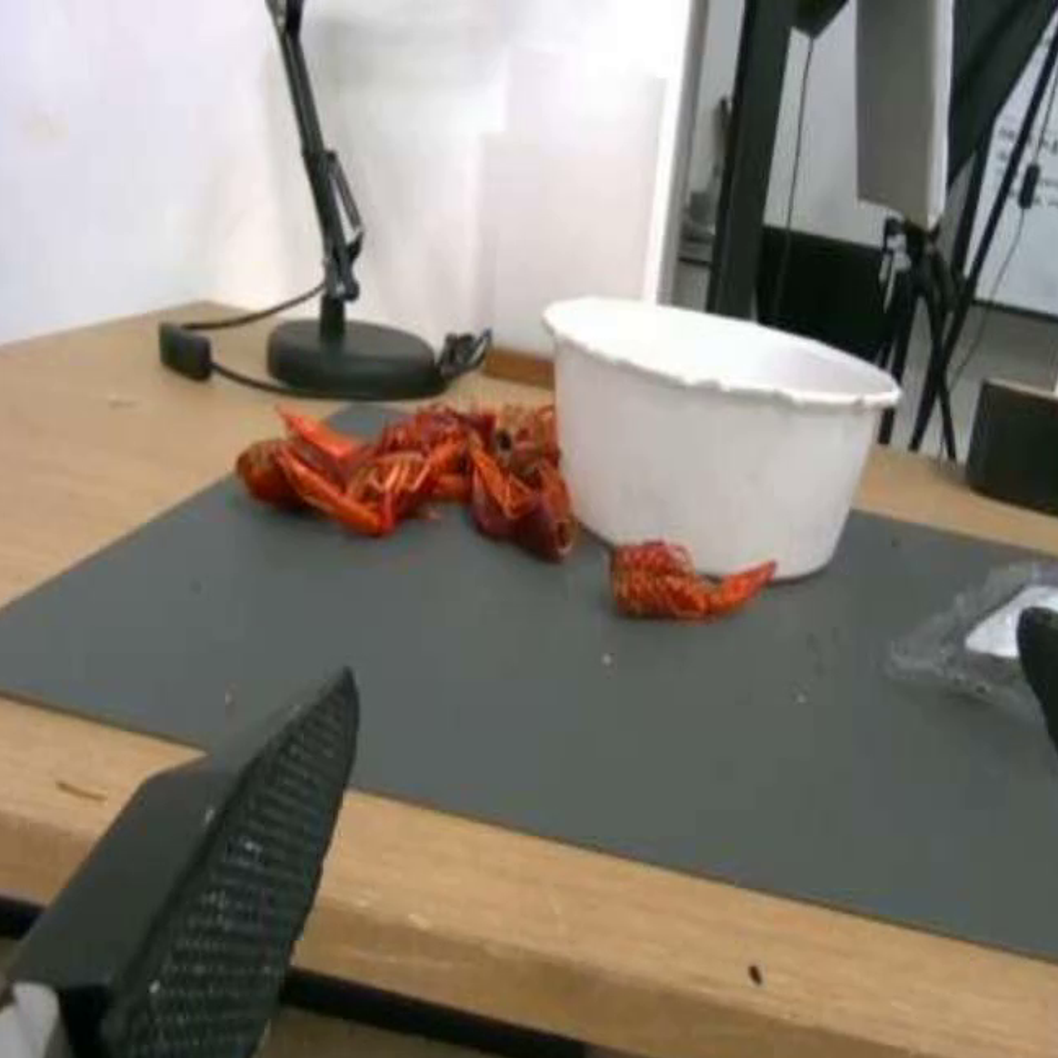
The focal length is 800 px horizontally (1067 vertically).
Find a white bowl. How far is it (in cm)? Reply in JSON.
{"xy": [712, 435], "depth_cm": 41.9}
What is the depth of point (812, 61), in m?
2.385
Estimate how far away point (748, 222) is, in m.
0.911
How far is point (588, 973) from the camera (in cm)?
22.8
